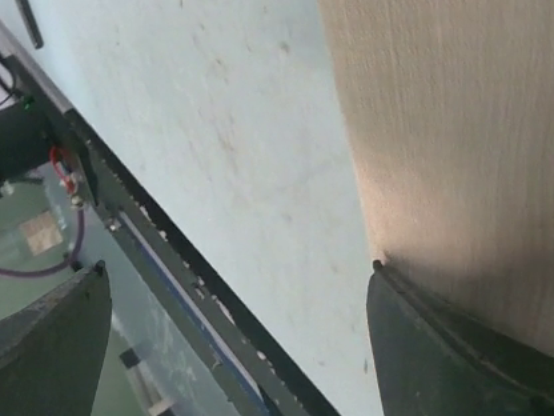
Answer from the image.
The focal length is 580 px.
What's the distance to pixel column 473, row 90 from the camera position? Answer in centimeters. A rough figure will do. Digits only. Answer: 10
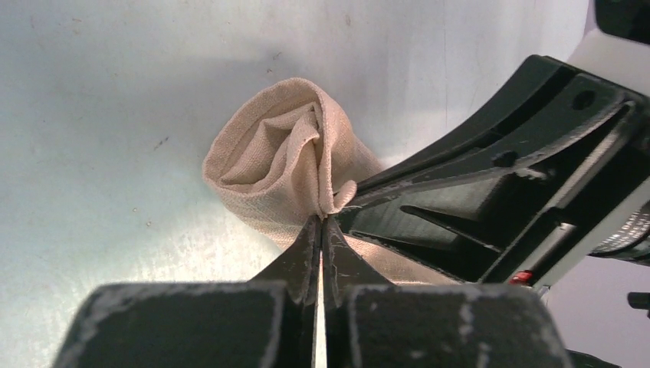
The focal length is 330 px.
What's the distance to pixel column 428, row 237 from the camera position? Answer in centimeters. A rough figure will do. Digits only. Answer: 16
